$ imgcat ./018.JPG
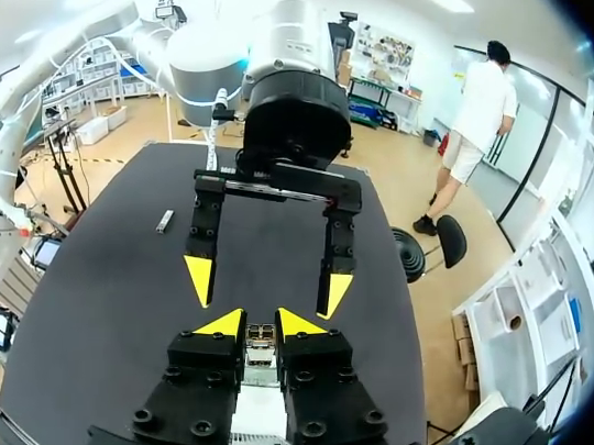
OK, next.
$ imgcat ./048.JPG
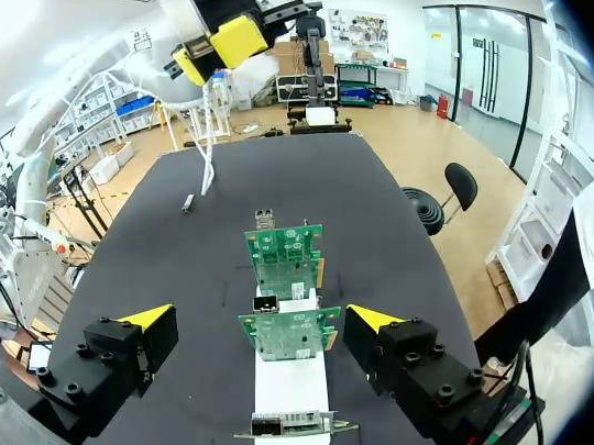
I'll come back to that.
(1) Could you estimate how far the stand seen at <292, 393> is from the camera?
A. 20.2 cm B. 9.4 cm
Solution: A. 20.2 cm
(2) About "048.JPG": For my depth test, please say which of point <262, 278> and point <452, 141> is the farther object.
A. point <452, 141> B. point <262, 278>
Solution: A. point <452, 141>
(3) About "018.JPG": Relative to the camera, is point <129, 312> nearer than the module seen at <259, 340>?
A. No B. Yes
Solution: A. No
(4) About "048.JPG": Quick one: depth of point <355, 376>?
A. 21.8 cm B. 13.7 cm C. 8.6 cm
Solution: A. 21.8 cm
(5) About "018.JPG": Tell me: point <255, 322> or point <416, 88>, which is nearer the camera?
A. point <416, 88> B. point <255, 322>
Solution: B. point <255, 322>
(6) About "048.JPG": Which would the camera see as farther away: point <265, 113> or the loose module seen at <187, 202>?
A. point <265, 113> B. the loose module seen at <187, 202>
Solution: A. point <265, 113>
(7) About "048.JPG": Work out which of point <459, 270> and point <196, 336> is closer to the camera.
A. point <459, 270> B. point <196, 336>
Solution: B. point <196, 336>
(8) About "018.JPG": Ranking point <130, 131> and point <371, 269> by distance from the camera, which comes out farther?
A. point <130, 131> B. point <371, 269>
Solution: A. point <130, 131>
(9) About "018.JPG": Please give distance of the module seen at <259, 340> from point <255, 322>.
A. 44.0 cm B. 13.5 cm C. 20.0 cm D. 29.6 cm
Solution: C. 20.0 cm
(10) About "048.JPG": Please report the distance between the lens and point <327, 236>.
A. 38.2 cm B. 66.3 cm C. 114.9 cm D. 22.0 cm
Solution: A. 38.2 cm
